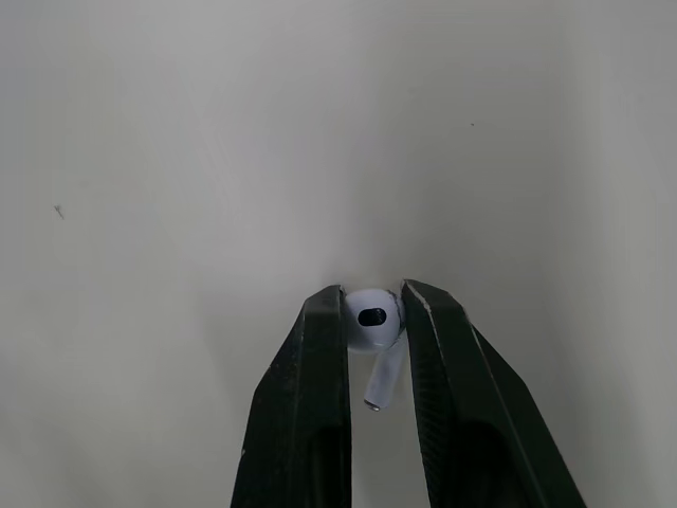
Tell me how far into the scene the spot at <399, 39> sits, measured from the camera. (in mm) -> About 87 mm.
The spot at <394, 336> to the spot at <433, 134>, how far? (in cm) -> The distance is about 4.6 cm.
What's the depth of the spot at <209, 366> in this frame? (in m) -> The camera is 0.105 m from the spot at <209, 366>.
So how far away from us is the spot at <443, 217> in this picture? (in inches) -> 3.8 in, roughly.
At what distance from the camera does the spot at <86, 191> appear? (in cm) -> Around 9.6 cm.
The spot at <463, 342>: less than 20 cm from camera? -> yes
